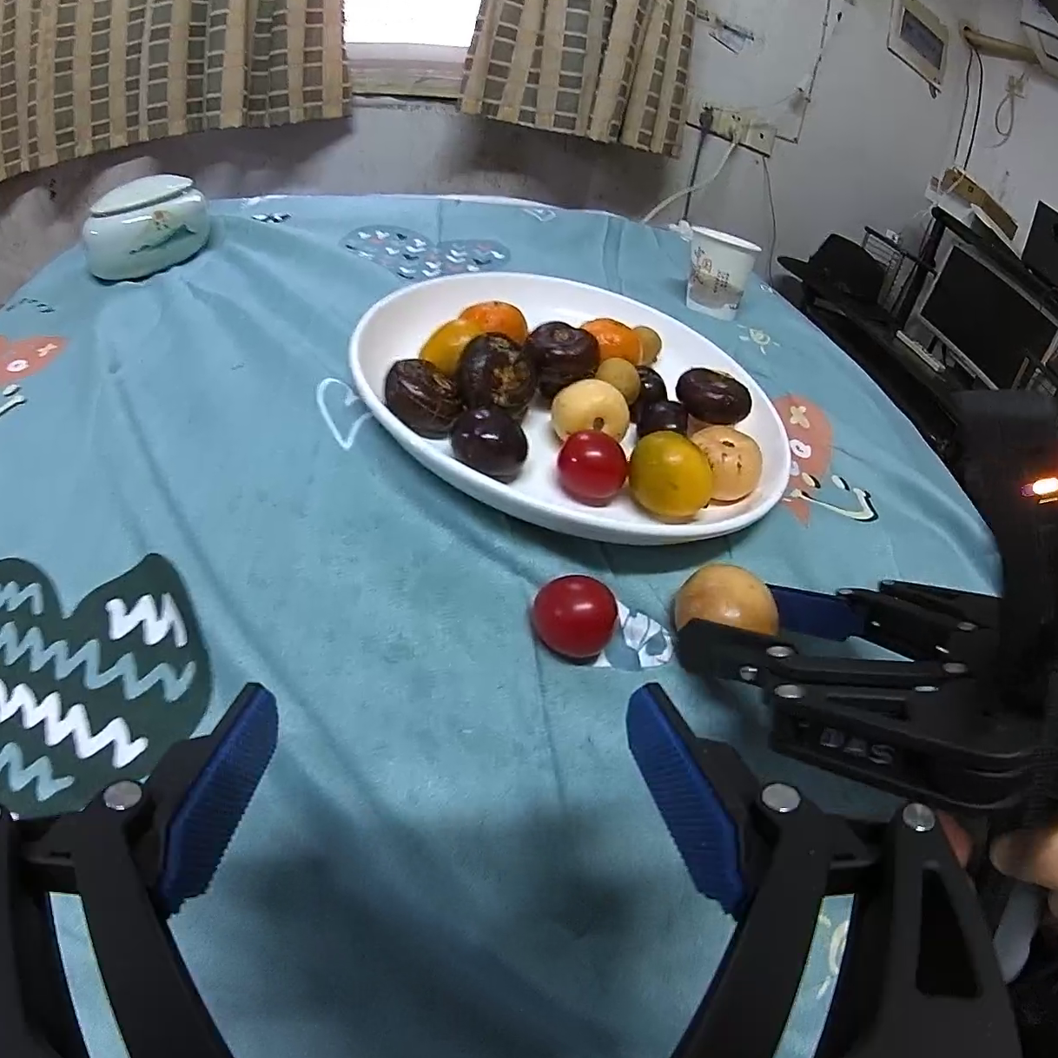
Relative to the blue cloth at x=452, y=913, the round white plate at x=394, y=328 in camera depth is farther.
The horizontal direction the round white plate at x=394, y=328 must move in the image to reach the paper cup at x=722, y=262 is right.
The side of the image the round white plate at x=394, y=328 must move toward to reach the red fruit at x=572, y=611 is the right.
To get to the spot where the blue cloth at x=452, y=913 is, the red fruit at x=572, y=611 should go, by the camera's axes, 4.3 cm left, 8.7 cm down and 5.3 cm back.
Vertical direction in the photo, the red fruit at x=572, y=611 to the paper cup at x=722, y=262: up.
Vertical direction in the photo, the red fruit at x=572, y=611 to the round white plate at x=394, y=328: up.
the paper cup at x=722, y=262 is the destination; in depth from the camera, the red fruit at x=572, y=611 goes farther
